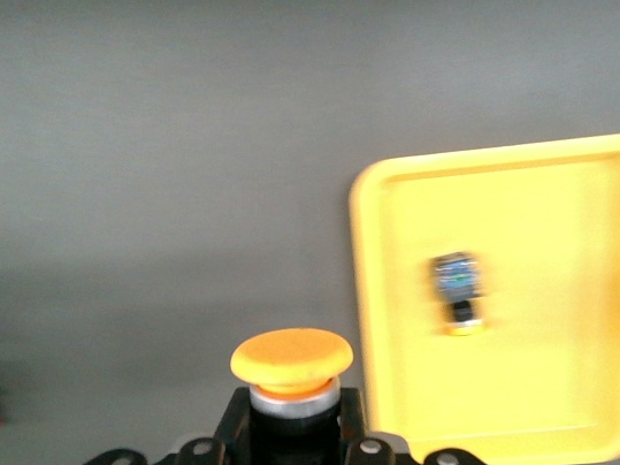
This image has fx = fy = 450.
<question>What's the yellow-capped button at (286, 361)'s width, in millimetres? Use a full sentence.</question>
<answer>The yellow-capped button at (286, 361) is approximately 38 mm in width.</answer>
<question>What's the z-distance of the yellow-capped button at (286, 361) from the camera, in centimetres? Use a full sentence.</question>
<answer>The estimated depth of the yellow-capped button at (286, 361) from the camera is 13.5 cm.</answer>
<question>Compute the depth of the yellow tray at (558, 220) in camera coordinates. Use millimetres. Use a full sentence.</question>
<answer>The estimated depth of the yellow tray at (558, 220) from the camera is 419 mm.</answer>
